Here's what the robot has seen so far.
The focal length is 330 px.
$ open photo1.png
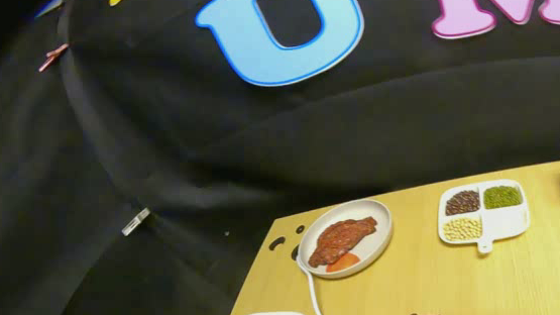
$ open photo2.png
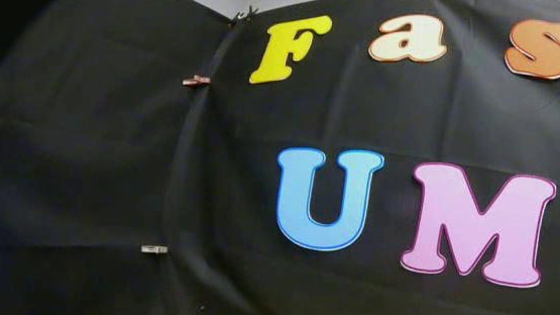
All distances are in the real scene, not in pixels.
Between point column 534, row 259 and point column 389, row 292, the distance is 37.6 cm.
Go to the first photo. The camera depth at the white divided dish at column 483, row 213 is 46.3 cm.
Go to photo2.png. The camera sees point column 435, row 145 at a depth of 74.4 cm.
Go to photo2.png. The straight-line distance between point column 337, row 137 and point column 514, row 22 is 63.9 cm.
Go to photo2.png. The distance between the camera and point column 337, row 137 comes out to 91.5 cm.
